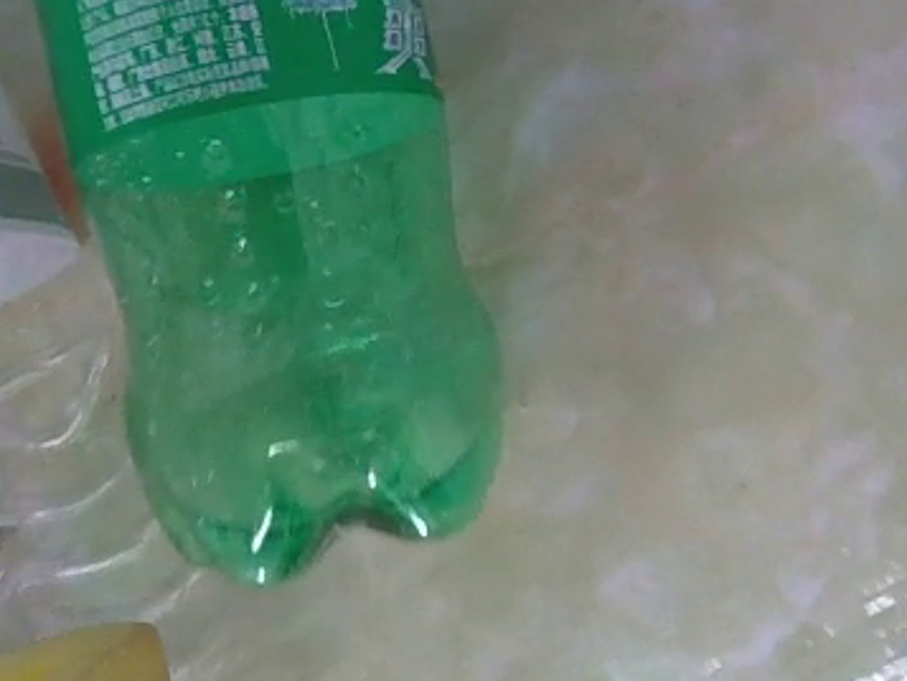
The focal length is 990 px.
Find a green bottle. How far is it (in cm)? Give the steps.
Pixel: (245, 74)
Endpoints: (69, 145), (432, 67)
Apparent span = √((432 − 69)² + (145 − 67)²) = 371 px
Physical span ≈ 5.6 cm
Distance = focal length × physical span ÷ apparent span = 990 × 5.6 ÷ 371 = 14.9 cm
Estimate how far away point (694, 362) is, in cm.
19.1
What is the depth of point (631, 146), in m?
0.191
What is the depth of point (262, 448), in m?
0.143
